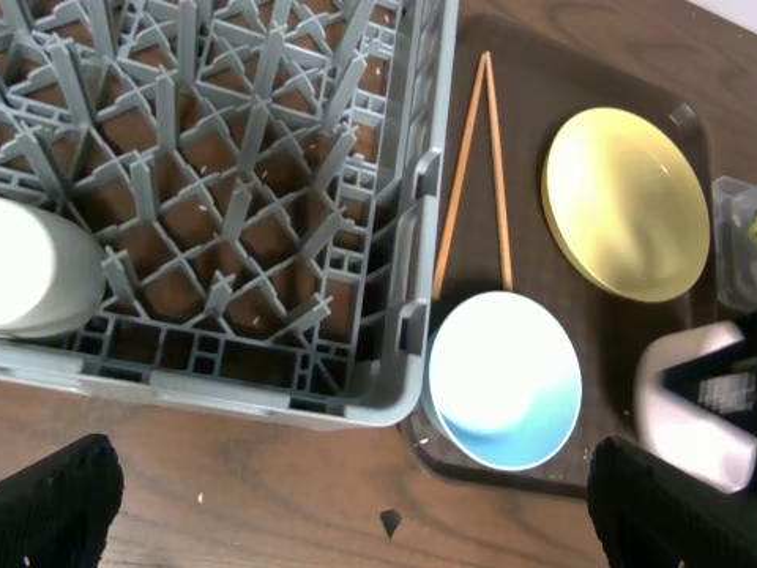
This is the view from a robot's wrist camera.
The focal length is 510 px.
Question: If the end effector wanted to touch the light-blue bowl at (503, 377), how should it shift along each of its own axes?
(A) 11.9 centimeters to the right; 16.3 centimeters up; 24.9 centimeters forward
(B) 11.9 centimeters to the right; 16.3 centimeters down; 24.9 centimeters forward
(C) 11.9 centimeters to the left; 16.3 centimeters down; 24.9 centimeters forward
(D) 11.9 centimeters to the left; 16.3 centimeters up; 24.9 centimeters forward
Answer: B

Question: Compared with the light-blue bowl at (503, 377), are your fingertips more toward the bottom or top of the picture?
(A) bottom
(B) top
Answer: A

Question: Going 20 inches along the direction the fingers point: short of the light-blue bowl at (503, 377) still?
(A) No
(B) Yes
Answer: A

